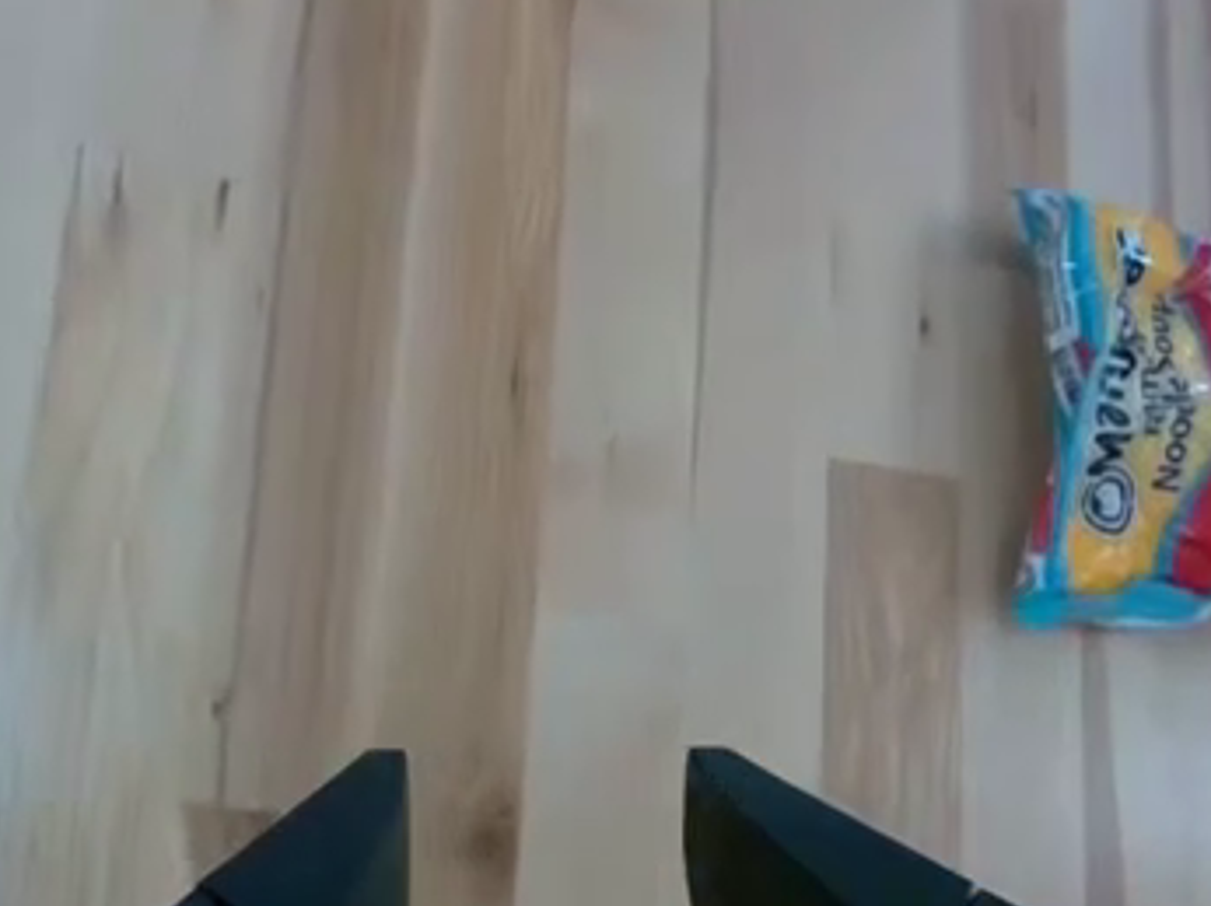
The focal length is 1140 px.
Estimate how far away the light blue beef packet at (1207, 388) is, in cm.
35.6
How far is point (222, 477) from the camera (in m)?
0.29
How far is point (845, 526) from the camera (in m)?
0.34
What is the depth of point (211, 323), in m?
0.29
